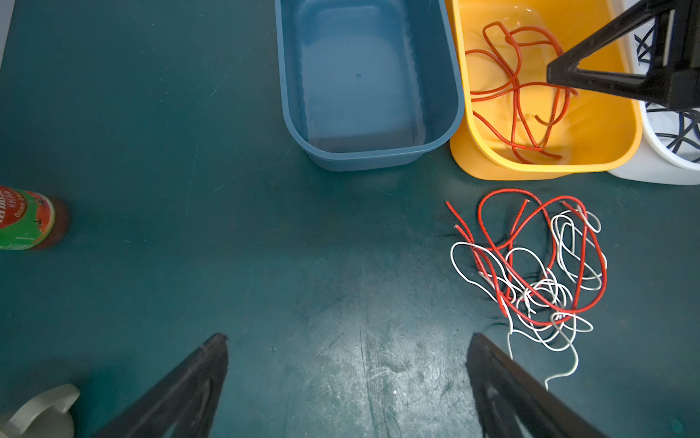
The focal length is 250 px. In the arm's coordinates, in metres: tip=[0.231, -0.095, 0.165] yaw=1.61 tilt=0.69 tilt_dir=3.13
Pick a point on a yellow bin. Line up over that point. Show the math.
Yellow bin: pixel (596, 135)
Spot straight below the gripper: (340, 301)
Offset right in the picture ~ 0.266 m
Offset up in the picture ~ 0.156 m
Picture right, in the arm's axes = (cos(yaw), sin(yaw)) = (cos(1.61), sin(1.61)) = (-0.039, 0.999)
Picture up, in the arm's axes = (-sin(yaw), cos(yaw)) = (-0.999, -0.039)
Move = offset right * picture right + offset up * picture up = 0.266 * (-0.039, 0.999) + 0.156 * (-0.999, -0.039) = (-0.166, 0.260) m
Goal = tip + move = (0.231, -0.095) + (-0.166, 0.260) = (0.065, 0.165) m
Distance to move = sqrt((-0.166)**2 + 0.260**2) = 0.308 m
Already lined up (within 0.02 m)? 0.308 >= 0.02, so no
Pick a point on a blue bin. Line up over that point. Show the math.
Blue bin: pixel (373, 95)
Spot straight below the gripper: (340, 301)
Offset right in the picture ~ 0.038 m
Offset up in the picture ~ 0.217 m
Picture right, in the arm's axes = (cos(yaw), sin(yaw)) = (cos(1.61), sin(1.61)) = (-0.039, 0.999)
Picture up, in the arm's axes = (-sin(yaw), cos(yaw)) = (-0.999, -0.039)
Move = offset right * picture right + offset up * picture up = 0.038 * (-0.039, 0.999) + 0.217 * (-0.999, -0.039) = (-0.218, 0.029) m
Goal = tip + move = (0.231, -0.095) + (-0.218, 0.029) = (0.013, -0.066) m
Distance to move = sqrt((-0.218)**2 + 0.029**2) = 0.220 m
Already lined up (within 0.02 m)? 0.220 >= 0.02, so no
